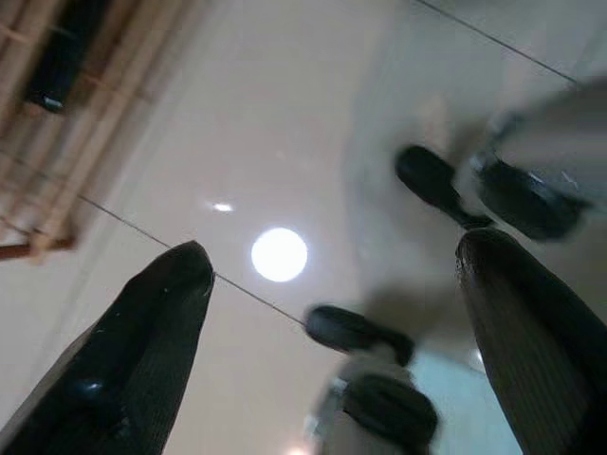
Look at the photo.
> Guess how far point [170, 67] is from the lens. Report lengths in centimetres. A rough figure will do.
I'd estimate 64 cm.
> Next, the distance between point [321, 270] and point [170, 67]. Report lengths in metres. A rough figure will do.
Estimated: 0.42 m.
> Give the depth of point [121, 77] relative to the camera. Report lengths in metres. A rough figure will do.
0.62 m or so.
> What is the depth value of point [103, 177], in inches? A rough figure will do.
Approximately 26 in.
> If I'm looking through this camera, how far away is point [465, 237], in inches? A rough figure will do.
Roughly 4 in.
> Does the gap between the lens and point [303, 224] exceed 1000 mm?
Nope.
